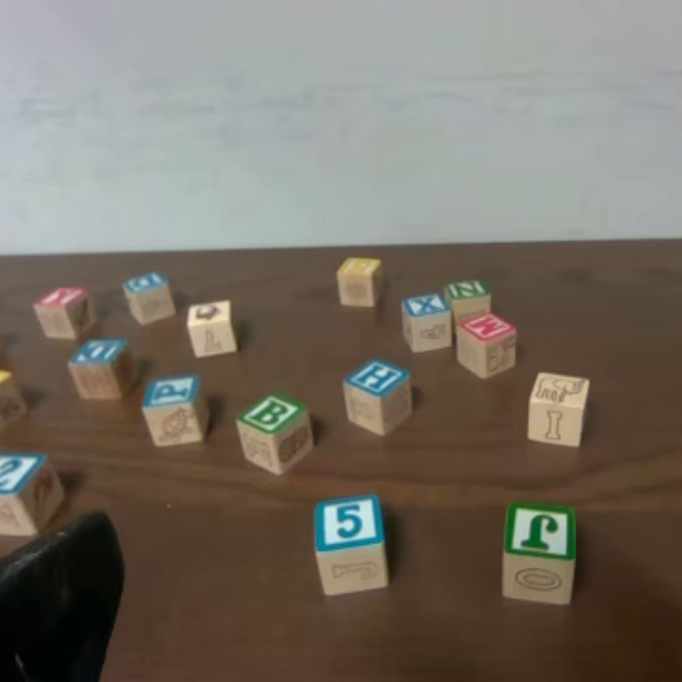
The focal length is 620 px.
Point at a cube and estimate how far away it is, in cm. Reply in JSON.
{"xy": [275, 423], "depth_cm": 34.1}
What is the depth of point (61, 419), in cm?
40.3
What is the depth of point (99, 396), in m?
0.42
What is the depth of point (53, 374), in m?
0.45
